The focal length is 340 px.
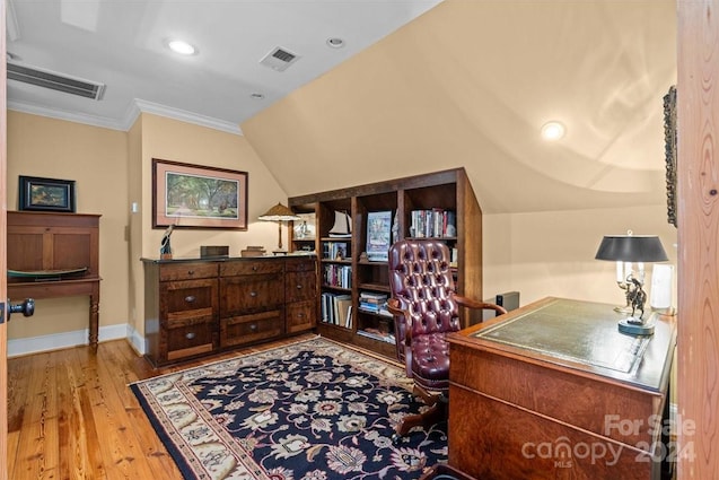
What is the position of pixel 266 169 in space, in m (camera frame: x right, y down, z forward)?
(-1.16, -0.88, 4.28)

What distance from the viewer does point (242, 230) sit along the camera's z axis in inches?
159

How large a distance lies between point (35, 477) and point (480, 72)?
3193 mm

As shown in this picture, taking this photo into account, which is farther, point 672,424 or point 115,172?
point 115,172

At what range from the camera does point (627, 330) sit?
5.29ft

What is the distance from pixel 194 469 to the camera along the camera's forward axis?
5.57ft

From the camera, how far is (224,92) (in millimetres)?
3071

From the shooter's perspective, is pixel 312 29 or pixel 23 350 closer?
pixel 312 29

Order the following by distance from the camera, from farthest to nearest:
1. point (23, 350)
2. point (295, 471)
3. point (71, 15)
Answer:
1. point (23, 350)
2. point (71, 15)
3. point (295, 471)

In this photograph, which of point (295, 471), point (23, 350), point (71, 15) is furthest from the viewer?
point (23, 350)

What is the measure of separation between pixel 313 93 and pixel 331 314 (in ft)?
7.75

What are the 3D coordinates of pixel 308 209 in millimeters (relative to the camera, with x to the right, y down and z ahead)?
(-673, -403, 4521)

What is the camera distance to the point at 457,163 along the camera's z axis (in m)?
2.74

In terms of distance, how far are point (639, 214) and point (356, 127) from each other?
85.9 inches

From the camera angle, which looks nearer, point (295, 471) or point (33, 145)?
point (295, 471)

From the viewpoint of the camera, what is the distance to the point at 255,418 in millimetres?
2163

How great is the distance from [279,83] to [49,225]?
2.71 m

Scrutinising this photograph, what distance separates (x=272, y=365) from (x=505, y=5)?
3.05m

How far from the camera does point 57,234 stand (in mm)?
3429

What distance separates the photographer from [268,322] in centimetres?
365

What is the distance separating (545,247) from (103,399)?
137 inches

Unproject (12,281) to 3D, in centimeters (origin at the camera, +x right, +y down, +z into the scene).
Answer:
(-310, 37, 306)

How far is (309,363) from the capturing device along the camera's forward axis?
308cm
